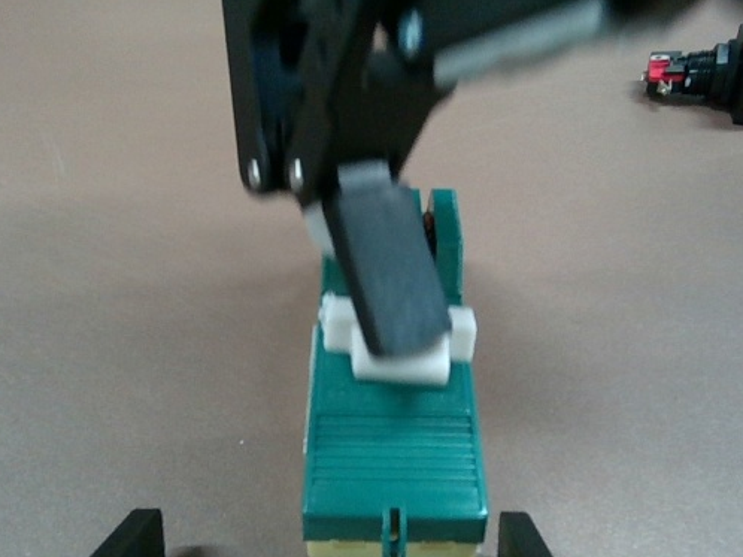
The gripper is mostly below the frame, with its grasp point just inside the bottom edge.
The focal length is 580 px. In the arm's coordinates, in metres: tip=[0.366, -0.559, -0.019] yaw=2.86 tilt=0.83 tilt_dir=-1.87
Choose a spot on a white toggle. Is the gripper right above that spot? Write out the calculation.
White toggle: at (402, 368)
Going straight down, the gripper lands at: (330, 544)
Error right in the picture ≈ 0.020 m
Error up in the picture ≈ 0.025 m
Picture right, in the arm's axes = (cos(yaw), sin(yaw)) = (cos(2.86), sin(2.86)) = (-0.961, 0.278)
Picture up, in the arm's axes = (-sin(yaw), cos(yaw)) = (-0.278, -0.961)
Move = error right × picture right + error up × picture up = 0.020 × (-0.961, 0.278) + 0.025 × (-0.278, -0.961) = (-0.026, -0.018) m
New position = tip + move = (0.366, -0.559) + (-0.026, -0.018) = (0.340, -0.577) m
Distance to move = √((-0.026)² + (-0.018)²) = 0.032 m
Lined up (within 0.02 m)? 0.032 ≥ 0.02, so no
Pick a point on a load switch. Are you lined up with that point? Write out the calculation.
Load switch: at (394, 447)
Going straight down, the gripper lands at: (330, 544)
Error right in the picture ≈ 0.017 m
Error up in the picture ≈ 0.008 m
Picture right, in the arm's axes = (cos(yaw), sin(yaw)) = (cos(2.86), sin(2.86)) = (-0.961, 0.278)
Picture up, in the arm's axes = (-sin(yaw), cos(yaw)) = (-0.278, -0.961)
Move = error right × picture right + error up × picture up = 0.017 × (-0.961, 0.278) + 0.008 × (-0.278, -0.961) = (-0.019, -0.003) m
New position = tip + move = (0.366, -0.559) + (-0.019, -0.003) = (0.347, -0.562) m
Distance to move = √((-0.019)² + (-0.003)²) = 0.019 m
Lined up (within 0.02 m)? 0.019 < 0.02, so yes
